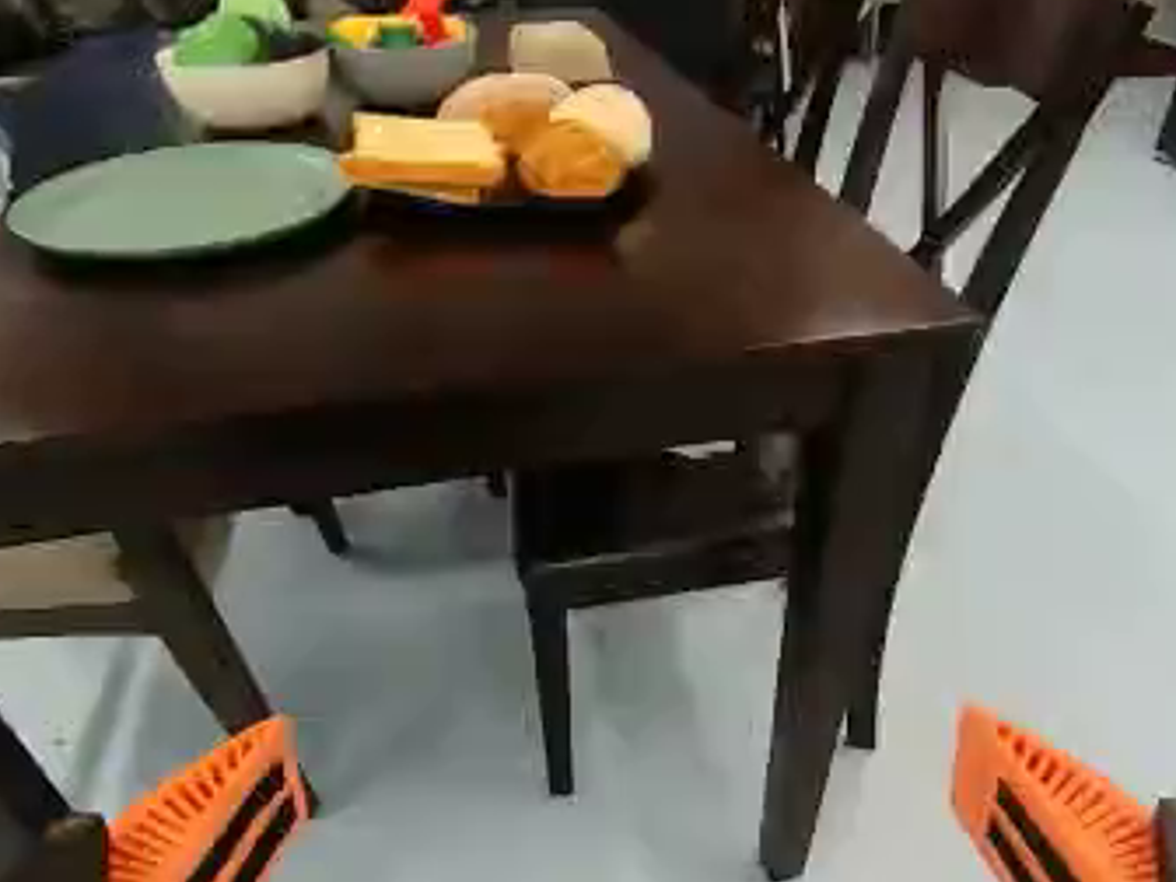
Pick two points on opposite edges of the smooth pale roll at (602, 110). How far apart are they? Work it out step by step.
Real span ≈ 8.2 cm
Edge pixels: (574, 94), (652, 141)
Span in the image = √((652 − 574)² + (141 − 94)²) = 91 px
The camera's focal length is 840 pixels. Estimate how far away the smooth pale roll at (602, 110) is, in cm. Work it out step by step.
Depth = focal length × real span / span in the image = 840 × 8.2 / 91 = 75.7 cm
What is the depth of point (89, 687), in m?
1.177
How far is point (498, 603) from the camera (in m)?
1.329
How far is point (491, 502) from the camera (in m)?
1.528
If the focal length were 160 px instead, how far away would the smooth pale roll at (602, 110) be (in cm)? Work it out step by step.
Depth = focal length × real span / span in the image = 160 × 8.2 / 91 = 14.4 cm
